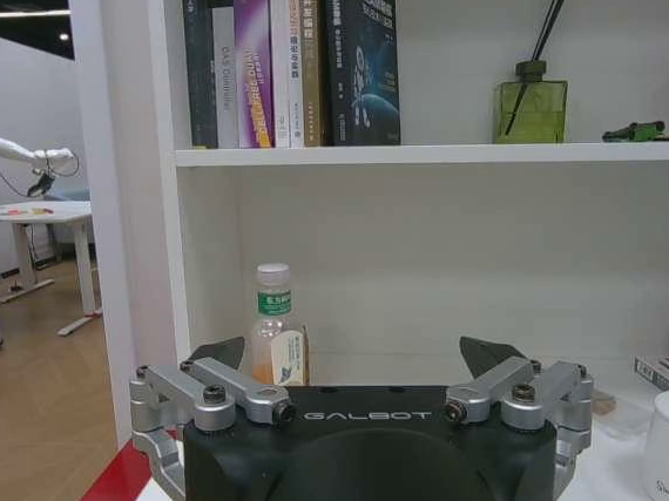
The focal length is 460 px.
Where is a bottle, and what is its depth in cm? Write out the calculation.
Pixel: (536, 121)
Edge pixels: (496, 101), (566, 103)
Size in the image = sqrt((566 - 496)^2 + (103 - 101)^2) = 70 px
True size: about 9.5 cm
Distance = focal length * true size / size in the image = 460 * 9.5 / 70 = 62.4 cm
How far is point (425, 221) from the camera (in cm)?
73.7
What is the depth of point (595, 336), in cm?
74.3
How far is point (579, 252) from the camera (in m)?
0.72
